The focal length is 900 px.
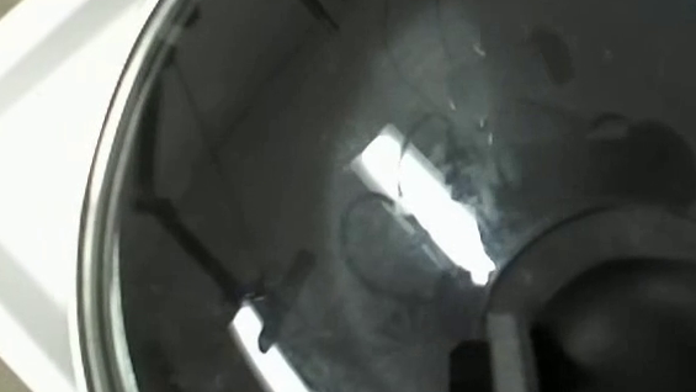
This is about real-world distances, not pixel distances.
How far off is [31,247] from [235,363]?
0.19 meters

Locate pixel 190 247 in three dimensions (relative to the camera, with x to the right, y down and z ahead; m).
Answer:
(-0.036, 0.012, 0.217)

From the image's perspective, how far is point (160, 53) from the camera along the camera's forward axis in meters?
0.21

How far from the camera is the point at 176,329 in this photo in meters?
0.22

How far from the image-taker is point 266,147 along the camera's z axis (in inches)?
8.58

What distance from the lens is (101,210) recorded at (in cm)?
21.2

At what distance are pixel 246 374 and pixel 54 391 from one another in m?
0.19

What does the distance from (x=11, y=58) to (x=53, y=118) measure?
3.3 cm

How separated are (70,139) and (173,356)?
0.573ft

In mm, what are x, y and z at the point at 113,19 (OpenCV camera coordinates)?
(-82, -63, 349)

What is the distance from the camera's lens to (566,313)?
0.518 feet

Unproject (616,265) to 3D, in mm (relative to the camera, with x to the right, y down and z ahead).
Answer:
(49, 13, 161)

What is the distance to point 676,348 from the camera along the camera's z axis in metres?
0.15

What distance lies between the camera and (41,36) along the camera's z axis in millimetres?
335

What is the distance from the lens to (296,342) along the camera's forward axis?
21.3 centimetres

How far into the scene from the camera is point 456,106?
207mm

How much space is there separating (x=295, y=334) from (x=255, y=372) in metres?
0.01
